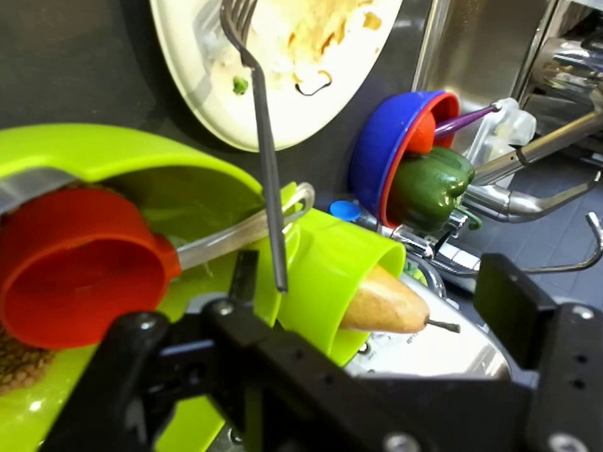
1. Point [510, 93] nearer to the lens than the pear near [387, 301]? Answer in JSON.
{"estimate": false}
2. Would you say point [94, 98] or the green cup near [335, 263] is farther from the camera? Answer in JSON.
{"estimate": "green cup near [335, 263]"}
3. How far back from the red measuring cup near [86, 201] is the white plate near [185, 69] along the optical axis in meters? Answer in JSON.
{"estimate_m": 0.031}
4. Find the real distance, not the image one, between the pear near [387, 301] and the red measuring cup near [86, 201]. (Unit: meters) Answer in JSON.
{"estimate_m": 0.165}
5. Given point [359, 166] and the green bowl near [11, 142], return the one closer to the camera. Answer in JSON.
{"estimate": "green bowl near [11, 142]"}
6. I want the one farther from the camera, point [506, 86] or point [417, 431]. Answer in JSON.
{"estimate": "point [506, 86]"}
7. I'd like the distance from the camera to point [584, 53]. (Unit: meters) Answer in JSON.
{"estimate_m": 0.910}
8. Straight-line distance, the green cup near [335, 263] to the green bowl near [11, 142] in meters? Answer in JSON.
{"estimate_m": 0.170}
